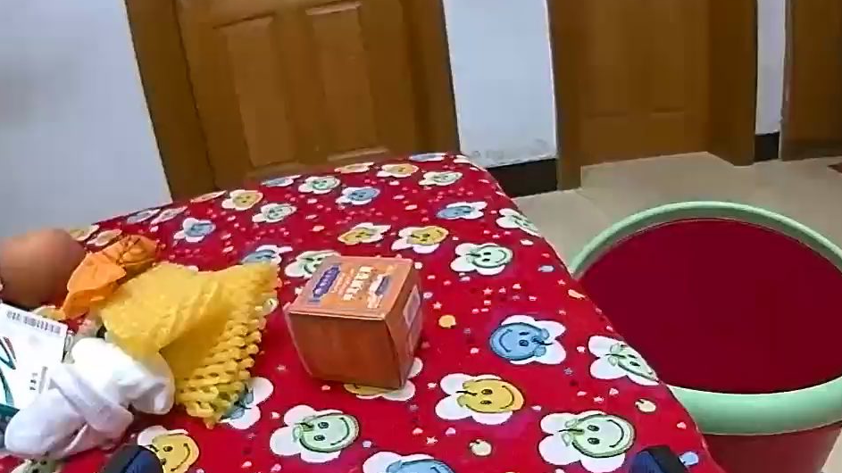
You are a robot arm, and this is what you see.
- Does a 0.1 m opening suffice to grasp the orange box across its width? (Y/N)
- Y
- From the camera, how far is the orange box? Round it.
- approx. 0.24 m
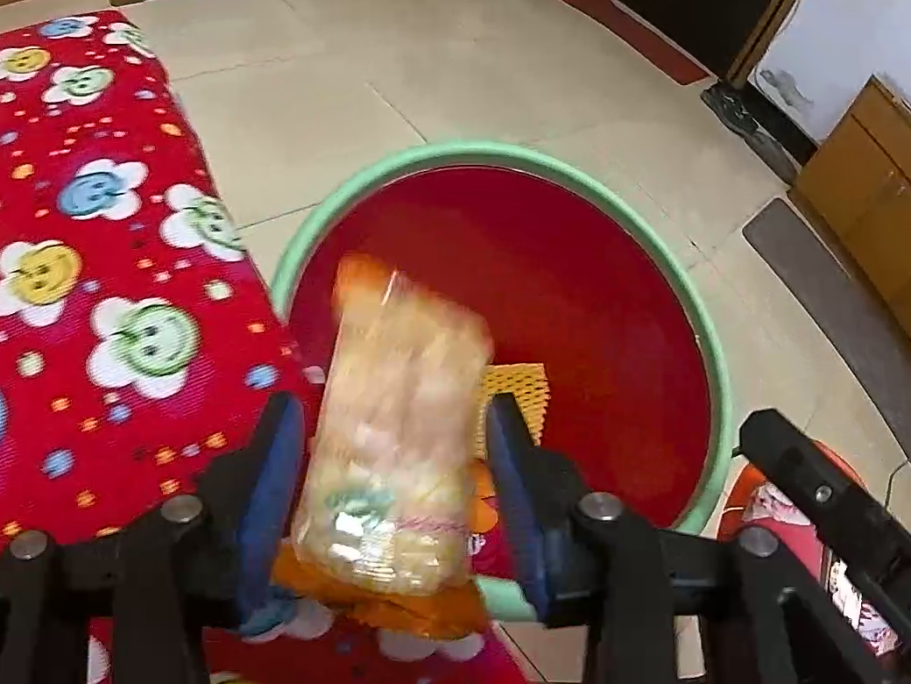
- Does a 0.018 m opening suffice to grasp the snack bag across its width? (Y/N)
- N
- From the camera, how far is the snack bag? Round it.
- approx. 0.10 m
